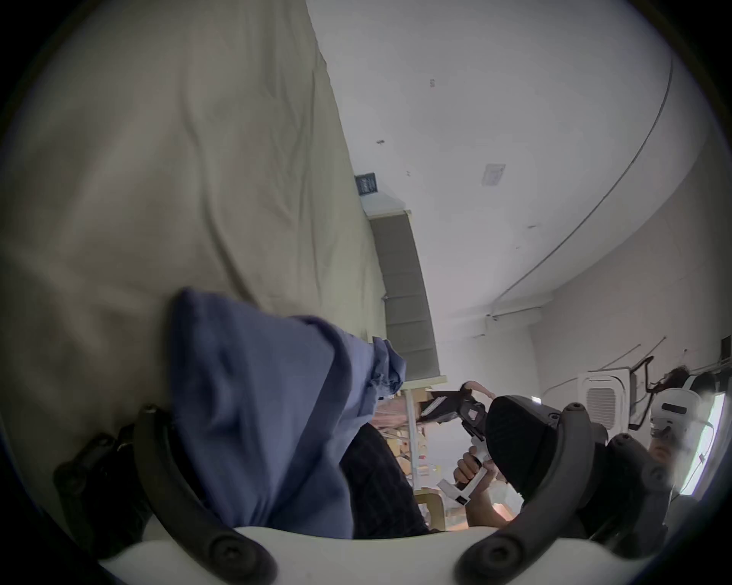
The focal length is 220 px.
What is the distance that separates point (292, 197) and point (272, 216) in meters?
0.078

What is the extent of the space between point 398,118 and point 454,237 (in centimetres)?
123.4

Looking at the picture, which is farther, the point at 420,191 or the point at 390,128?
the point at 420,191

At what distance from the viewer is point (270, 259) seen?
0.621ft

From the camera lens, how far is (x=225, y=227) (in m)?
0.123

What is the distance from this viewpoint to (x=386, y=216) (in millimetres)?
1433

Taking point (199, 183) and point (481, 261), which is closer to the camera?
point (199, 183)

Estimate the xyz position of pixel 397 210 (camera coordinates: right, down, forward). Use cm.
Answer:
(22.7, -61.0, 150.1)

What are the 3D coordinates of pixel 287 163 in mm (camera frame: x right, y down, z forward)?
(-106, -175, 246)

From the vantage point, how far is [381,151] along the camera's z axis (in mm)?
1068

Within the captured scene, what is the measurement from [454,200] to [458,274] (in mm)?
1059

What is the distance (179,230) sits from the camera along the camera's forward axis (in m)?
0.082

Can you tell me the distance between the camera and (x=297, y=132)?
28.4 cm

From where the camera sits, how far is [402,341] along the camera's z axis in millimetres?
1068

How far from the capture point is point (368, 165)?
116.5 cm

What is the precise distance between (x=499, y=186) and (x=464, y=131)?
65.2 cm

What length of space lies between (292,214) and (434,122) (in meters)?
1.118

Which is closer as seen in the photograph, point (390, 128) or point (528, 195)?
point (390, 128)

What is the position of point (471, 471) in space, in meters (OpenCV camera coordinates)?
(0.212, 0.362, 0.304)

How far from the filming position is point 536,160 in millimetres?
1064

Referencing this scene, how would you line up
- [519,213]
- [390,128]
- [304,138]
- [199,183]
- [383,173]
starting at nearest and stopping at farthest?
[199,183] < [304,138] < [390,128] < [383,173] < [519,213]

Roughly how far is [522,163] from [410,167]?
0.867 m

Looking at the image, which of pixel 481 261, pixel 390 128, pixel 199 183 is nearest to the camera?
pixel 199 183
